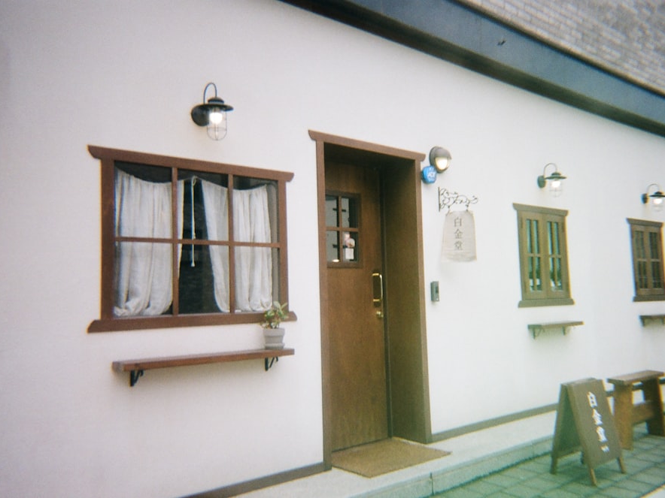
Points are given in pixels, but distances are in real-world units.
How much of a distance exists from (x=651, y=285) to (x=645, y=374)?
350cm

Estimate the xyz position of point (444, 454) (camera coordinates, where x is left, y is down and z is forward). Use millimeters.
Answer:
(-1076, 1975, 5440)

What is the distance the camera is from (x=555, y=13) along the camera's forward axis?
789 cm

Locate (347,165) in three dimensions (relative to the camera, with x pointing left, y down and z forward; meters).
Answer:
(-0.16, -0.89, 6.09)

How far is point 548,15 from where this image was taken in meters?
7.78

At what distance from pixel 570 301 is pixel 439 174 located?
2.99 meters

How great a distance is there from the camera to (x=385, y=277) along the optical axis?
6.31 m

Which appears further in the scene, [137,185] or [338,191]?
[338,191]

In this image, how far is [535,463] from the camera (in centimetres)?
573

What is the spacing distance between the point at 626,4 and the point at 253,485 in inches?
369

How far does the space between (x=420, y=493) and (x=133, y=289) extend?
113 inches

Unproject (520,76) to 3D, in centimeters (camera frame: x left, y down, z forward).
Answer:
(-243, -224, 735)

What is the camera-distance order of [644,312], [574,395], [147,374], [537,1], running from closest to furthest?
[147,374] < [574,395] < [537,1] < [644,312]

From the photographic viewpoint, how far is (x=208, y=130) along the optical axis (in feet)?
14.9

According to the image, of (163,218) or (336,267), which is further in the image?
(336,267)

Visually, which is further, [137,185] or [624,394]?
[624,394]

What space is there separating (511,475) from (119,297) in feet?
12.7

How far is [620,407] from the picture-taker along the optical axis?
6.07 m

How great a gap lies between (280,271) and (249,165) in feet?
3.08

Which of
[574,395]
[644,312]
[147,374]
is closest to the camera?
[147,374]

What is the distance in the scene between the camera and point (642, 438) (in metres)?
6.55

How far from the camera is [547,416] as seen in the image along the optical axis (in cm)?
710

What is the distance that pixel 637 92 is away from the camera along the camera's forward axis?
9.29m
